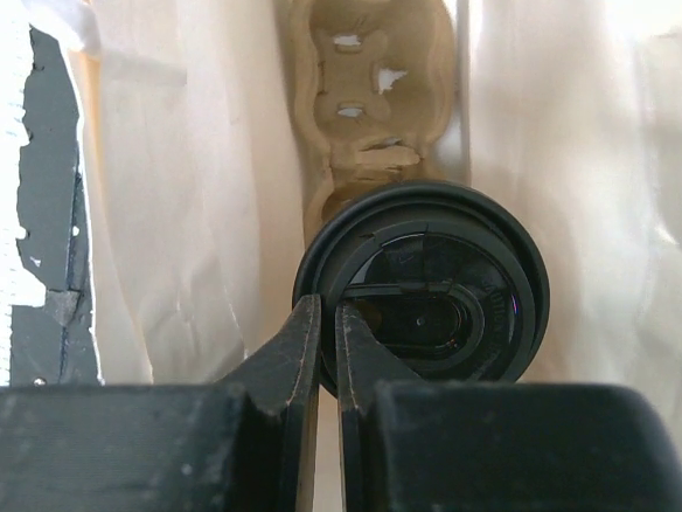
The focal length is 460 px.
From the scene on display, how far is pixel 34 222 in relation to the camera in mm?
354

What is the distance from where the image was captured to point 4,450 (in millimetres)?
31

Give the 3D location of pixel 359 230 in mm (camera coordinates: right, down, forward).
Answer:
(6, -8, 146)

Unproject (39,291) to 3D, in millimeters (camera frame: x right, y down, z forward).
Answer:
(-250, 29, 372)

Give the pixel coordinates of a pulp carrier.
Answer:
[370,105]

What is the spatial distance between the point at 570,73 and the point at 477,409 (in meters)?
0.267

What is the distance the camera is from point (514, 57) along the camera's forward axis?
252 mm

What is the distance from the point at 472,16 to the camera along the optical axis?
0.827 feet

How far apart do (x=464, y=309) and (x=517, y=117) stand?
16.1 centimetres

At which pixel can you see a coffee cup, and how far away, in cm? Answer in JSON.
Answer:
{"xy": [428, 286], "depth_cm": 14.4}

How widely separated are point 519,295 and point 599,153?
15.9 cm

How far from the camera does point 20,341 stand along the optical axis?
0.387 m

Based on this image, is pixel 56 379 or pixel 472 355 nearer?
pixel 472 355

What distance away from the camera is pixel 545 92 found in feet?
0.830

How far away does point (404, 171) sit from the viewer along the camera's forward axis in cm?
26.7

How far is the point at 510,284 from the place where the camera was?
14.3 cm

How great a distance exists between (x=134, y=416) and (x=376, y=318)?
0.120 meters

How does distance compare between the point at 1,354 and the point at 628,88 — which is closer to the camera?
the point at 628,88

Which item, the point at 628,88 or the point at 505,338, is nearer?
the point at 505,338
